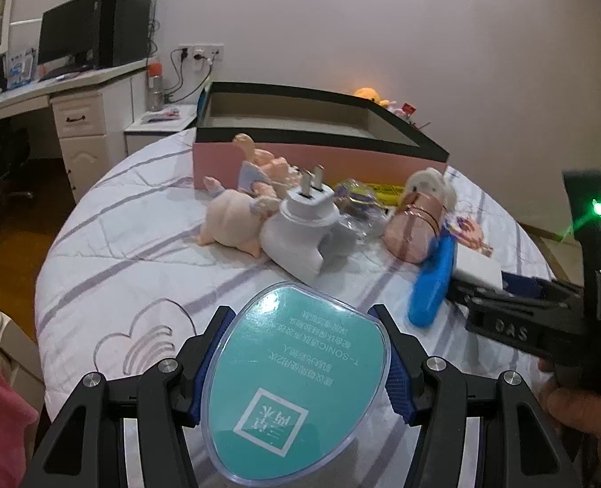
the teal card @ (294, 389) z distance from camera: 7.2 cm
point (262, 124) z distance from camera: 38.4 cm
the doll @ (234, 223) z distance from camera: 17.5 cm
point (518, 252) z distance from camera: 25.9 cm
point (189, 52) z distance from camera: 107.1 cm
